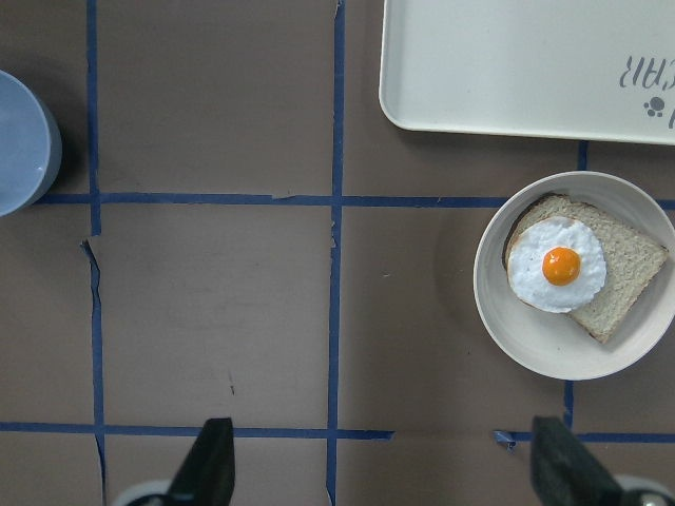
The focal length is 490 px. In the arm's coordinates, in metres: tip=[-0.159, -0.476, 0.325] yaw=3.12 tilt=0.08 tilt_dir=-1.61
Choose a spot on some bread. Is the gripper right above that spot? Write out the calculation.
Bread: at (634, 257)
Going straight down, the gripper lands at: (355, 301)
Offset right in the image ≈ 0.264 m
Offset up in the image ≈ 0.041 m
Image right, in the arm's axes = (cos(yaw), sin(yaw)) = (cos(3.12), sin(3.12)) = (-1.000, 0.022)
Image up, in the arm's axes = (-sin(yaw), cos(yaw)) = (-0.022, -1.000)
Move = offset right × image right + offset up × image up = 0.264 × (-1.000, 0.022) + 0.041 × (-0.022, -1.000) = (-0.265, -0.035) m
Target = tip + move = (-0.159, -0.476) + (-0.265, -0.035) = (-0.424, -0.511) m
Length of the move = √((-0.265)² + (-0.035)²) = 0.267 m
Lined up (within 0.02 m)? 0.267 ≥ 0.02, so no
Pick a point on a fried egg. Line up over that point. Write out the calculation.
Fried egg: at (556, 268)
Going straight down, the gripper lands at: (355, 301)
Offset right in the image ≈ 0.185 m
Offset up in the image ≈ 0.033 m
Image right, in the arm's axes = (cos(yaw), sin(yaw)) = (cos(3.12), sin(3.12)) = (-1.000, 0.022)
Image up, in the arm's axes = (-sin(yaw), cos(yaw)) = (-0.022, -1.000)
Move = offset right × image right + offset up × image up = 0.185 × (-1.000, 0.022) + 0.033 × (-0.022, -1.000) = (-0.186, -0.029) m
Target = tip + move = (-0.159, -0.476) + (-0.186, -0.029) = (-0.345, -0.505) m
Length of the move = √((-0.186)² + (-0.029)²) = 0.188 m
Already lined up (within 0.02 m)? 0.188 ≥ 0.02, so no
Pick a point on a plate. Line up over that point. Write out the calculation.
Plate: at (546, 343)
Going straight down, the gripper lands at: (355, 301)
Offset right in the image ≈ 0.190 m
Offset up in the image ≈ -0.044 m
Image right, in the arm's axes = (cos(yaw), sin(yaw)) = (cos(3.12), sin(3.12)) = (-1.000, 0.022)
Image up, in the arm's axes = (-sin(yaw), cos(yaw)) = (-0.022, -1.000)
Move = offset right × image right + offset up × image up = 0.190 × (-1.000, 0.022) + (-0.044) × (-0.022, -1.000) = (-0.189, 0.048) m
Target = tip + move = (-0.159, -0.476) + (-0.189, 0.048) = (-0.348, -0.428) m
Length of the move = √((-0.189)² + 0.048²) = 0.195 m
Already lined up (within 0.02 m)? 0.195 ≥ 0.02, so no
